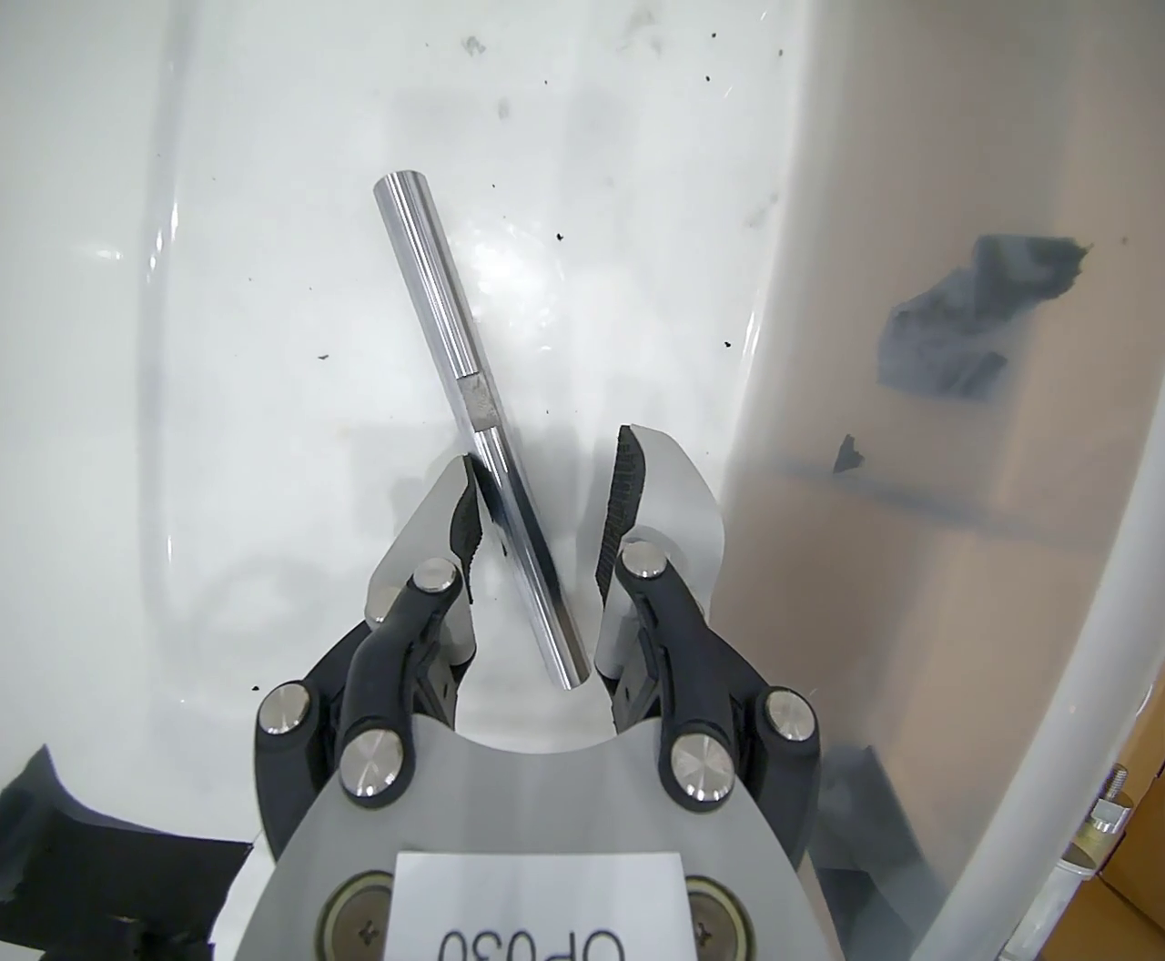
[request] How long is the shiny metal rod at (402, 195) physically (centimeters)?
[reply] 15.0 cm
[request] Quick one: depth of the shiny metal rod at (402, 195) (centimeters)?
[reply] 10.4 cm
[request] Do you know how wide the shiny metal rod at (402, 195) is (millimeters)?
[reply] 12 mm
